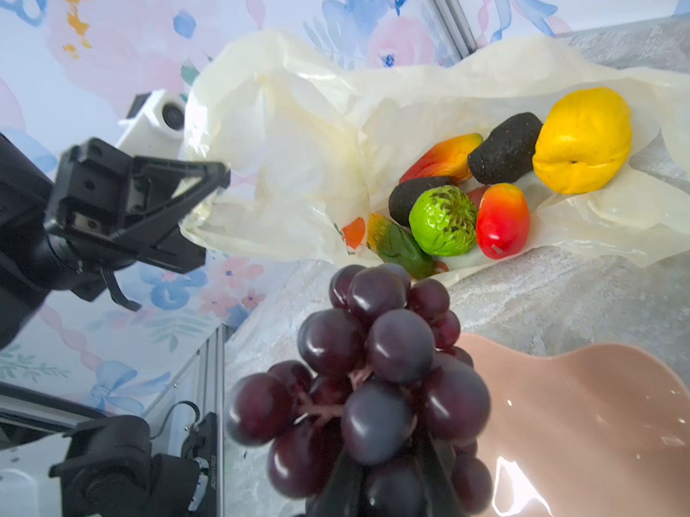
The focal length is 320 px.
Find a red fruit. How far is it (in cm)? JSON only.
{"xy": [504, 217], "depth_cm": 27.5}
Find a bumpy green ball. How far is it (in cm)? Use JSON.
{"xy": [445, 213], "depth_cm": 30.2}
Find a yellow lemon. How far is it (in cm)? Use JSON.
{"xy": [583, 148], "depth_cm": 25.1}
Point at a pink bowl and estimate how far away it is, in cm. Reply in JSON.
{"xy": [617, 470], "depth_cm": 16.4}
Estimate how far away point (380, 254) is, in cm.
37.3
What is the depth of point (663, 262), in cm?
22.2
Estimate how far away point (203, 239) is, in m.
0.245
